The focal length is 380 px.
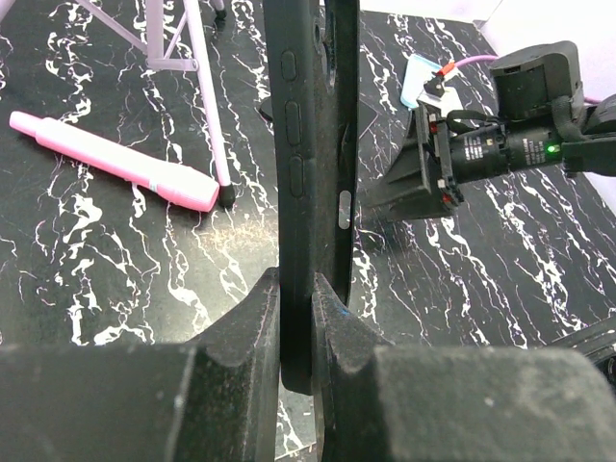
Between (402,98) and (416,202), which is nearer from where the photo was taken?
(416,202)

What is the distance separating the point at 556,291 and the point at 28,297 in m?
0.68

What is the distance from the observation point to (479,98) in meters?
0.75

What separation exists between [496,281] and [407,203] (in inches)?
7.40

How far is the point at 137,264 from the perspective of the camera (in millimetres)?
393

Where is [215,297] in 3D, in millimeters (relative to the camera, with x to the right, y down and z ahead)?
(-91, 68, 402)

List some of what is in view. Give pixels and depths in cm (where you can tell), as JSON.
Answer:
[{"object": "tripod leg", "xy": [206, 94], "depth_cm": 38.7}, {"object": "light blue phone case", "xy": [421, 75]}, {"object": "marbled table", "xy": [88, 259], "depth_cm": 38.0}, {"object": "thin black slab", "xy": [306, 126], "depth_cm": 10.3}, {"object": "pink marker", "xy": [115, 162], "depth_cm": 41.0}]

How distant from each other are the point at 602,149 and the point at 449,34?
642 mm

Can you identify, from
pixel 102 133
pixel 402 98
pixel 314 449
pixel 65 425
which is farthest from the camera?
pixel 402 98

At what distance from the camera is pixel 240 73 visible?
0.57 metres

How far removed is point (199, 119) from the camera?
50.8 centimetres

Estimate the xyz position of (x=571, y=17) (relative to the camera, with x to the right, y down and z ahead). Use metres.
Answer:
(0.544, -0.435, 0.750)

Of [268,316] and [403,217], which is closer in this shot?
[268,316]

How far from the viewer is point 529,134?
1.216 ft

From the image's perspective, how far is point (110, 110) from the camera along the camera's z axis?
47.2 cm

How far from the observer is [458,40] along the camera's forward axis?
2.752ft

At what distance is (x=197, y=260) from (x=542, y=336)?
0.47 meters

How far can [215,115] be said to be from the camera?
40.2 centimetres
